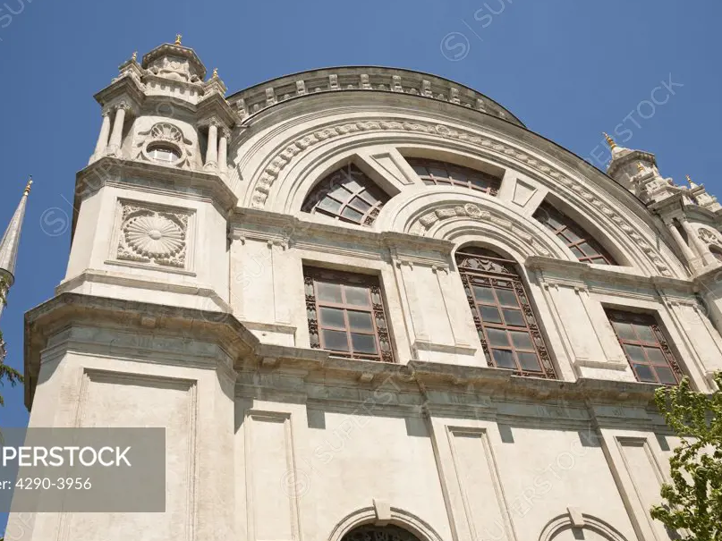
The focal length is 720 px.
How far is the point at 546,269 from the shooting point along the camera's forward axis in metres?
16.2

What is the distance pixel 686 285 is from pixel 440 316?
7440 millimetres

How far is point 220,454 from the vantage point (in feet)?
31.6

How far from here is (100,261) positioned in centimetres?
1121

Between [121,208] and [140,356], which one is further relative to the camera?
[121,208]

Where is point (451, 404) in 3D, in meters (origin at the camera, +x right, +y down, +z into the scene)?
(1.55, 2.29, 12.32)

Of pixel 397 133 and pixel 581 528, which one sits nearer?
pixel 581 528

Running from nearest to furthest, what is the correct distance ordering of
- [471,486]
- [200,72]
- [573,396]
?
[471,486], [573,396], [200,72]

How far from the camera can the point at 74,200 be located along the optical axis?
13.5 metres

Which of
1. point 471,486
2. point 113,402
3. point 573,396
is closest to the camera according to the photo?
point 113,402

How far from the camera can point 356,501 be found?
422 inches

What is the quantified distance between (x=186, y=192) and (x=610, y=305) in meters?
9.81

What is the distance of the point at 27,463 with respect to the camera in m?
8.80

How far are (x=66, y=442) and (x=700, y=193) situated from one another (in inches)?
736

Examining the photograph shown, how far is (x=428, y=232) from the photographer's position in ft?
52.4

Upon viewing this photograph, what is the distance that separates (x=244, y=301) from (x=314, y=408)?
7.64 ft

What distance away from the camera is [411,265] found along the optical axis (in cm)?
1480

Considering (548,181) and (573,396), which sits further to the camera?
(548,181)

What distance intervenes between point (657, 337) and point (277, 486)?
1025 centimetres

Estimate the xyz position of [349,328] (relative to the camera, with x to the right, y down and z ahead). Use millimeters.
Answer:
(-218, 1088, 13486)

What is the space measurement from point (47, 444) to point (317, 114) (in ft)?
36.0

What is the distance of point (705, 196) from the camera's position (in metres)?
21.0

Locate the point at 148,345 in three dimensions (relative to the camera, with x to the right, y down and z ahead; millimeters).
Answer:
(-3030, 1072, 10284)
